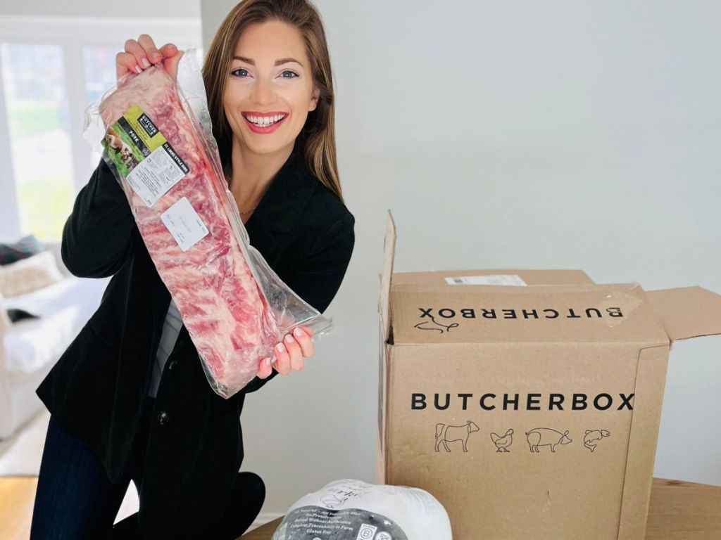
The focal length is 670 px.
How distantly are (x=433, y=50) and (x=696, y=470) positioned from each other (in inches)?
54.3

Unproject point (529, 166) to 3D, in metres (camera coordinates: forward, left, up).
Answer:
(1.69, -0.42, 0.26)

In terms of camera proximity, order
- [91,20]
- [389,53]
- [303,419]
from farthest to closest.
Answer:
[91,20]
[303,419]
[389,53]

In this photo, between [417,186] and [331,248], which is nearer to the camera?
[331,248]

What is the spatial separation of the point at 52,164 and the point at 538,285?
15.9 ft

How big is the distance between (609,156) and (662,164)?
0.45 ft

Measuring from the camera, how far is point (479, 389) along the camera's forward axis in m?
0.85

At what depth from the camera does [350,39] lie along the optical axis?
5.21 ft

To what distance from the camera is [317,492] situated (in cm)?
80

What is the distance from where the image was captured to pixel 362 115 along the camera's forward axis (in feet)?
5.39

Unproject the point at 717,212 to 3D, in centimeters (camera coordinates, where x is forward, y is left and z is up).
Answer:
(171, -91, 15)

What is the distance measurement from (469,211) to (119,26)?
13.4 ft

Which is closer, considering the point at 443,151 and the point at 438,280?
the point at 438,280

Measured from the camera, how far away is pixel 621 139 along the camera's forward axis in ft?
5.49

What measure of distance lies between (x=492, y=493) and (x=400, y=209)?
947 mm

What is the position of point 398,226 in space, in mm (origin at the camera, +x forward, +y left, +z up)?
(1736, -97, 113)

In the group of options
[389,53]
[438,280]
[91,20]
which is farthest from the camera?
[91,20]

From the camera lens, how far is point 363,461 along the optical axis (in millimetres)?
1928

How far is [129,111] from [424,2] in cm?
96

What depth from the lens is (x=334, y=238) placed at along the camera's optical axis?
3.53ft

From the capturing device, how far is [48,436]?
108 cm

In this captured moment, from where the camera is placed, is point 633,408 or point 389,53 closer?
point 633,408

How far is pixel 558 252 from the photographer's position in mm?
1750
